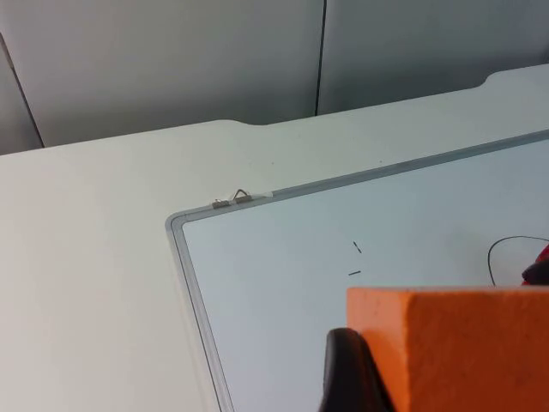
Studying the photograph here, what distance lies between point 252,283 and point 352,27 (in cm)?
40.6

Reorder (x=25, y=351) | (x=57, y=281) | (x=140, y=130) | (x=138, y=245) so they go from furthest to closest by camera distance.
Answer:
1. (x=140, y=130)
2. (x=138, y=245)
3. (x=57, y=281)
4. (x=25, y=351)

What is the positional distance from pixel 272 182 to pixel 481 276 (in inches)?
10.10

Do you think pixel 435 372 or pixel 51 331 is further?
pixel 51 331

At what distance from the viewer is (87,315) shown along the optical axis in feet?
1.634

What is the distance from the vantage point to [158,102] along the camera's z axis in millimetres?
737

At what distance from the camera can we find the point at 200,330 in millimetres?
484

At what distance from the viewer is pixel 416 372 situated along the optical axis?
0.091 metres

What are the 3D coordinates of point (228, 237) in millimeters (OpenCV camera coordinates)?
(-53, 23, 564)

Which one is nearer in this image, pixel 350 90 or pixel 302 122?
pixel 302 122

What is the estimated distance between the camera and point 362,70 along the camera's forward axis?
2.571 ft

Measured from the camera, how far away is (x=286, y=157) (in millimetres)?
671

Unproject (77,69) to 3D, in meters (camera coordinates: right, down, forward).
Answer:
(-0.254, -0.185, 0.674)

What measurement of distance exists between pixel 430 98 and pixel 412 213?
0.254 meters

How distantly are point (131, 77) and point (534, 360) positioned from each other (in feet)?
2.259

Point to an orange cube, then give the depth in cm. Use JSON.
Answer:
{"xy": [450, 339], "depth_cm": 9.2}

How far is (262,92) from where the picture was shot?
0.766m

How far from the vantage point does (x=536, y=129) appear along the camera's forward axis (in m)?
0.716
